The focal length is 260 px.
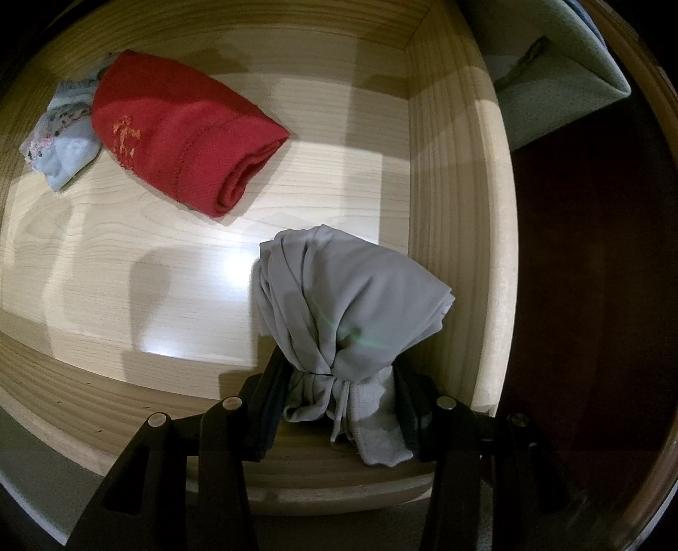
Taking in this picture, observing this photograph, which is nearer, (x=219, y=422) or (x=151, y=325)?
(x=219, y=422)

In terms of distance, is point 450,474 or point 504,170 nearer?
point 450,474

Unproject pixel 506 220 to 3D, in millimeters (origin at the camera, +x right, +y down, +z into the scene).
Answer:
(65, -26, 80)

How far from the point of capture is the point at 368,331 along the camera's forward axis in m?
0.10

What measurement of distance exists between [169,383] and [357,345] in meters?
0.13

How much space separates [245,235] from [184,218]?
0.04 meters

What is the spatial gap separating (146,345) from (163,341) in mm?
16

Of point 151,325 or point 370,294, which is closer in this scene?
point 370,294

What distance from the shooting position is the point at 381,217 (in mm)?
144

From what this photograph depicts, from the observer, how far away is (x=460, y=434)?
67mm

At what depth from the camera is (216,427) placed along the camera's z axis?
0.07 metres

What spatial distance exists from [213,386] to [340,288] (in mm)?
105

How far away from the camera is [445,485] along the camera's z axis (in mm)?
47

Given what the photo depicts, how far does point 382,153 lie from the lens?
0.14 meters

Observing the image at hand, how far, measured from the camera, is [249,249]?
0.450 ft

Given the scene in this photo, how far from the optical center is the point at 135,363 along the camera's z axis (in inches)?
5.23

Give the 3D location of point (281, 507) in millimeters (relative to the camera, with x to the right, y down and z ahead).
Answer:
(-20, 85, 71)
